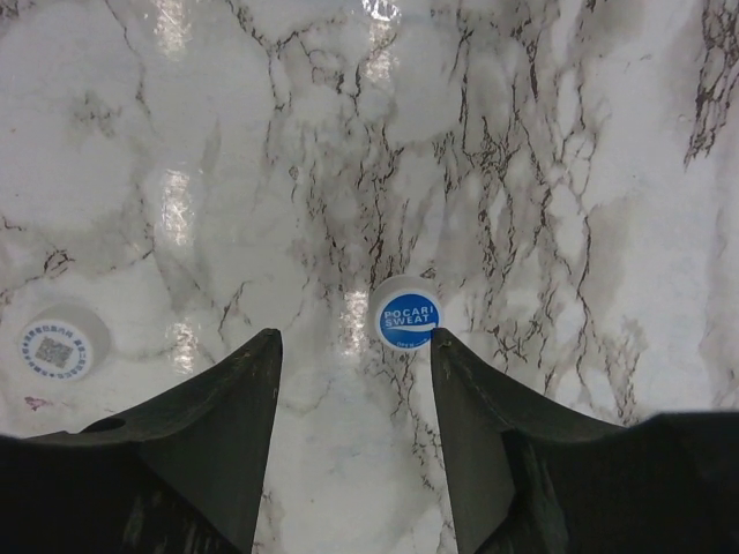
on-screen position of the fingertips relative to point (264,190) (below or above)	Below
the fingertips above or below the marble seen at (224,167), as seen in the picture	Below
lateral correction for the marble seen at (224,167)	Left
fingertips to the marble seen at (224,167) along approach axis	63 mm
